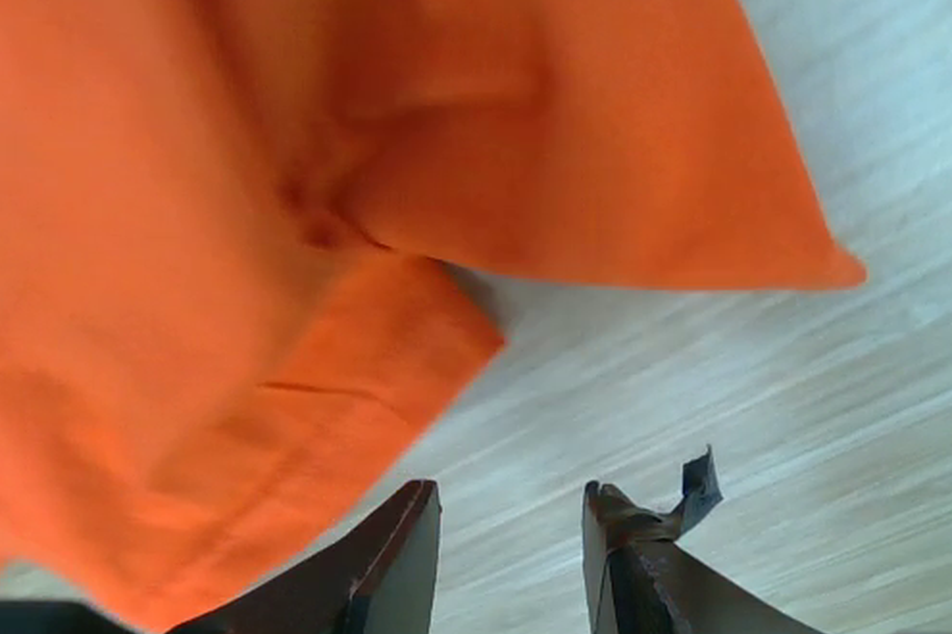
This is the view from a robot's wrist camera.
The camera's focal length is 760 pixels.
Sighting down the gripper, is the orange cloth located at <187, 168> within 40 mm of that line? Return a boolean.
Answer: false
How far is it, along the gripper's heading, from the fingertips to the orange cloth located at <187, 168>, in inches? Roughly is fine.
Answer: 3 in
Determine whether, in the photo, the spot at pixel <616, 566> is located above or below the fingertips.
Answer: below
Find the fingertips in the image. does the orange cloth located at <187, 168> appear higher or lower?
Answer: higher
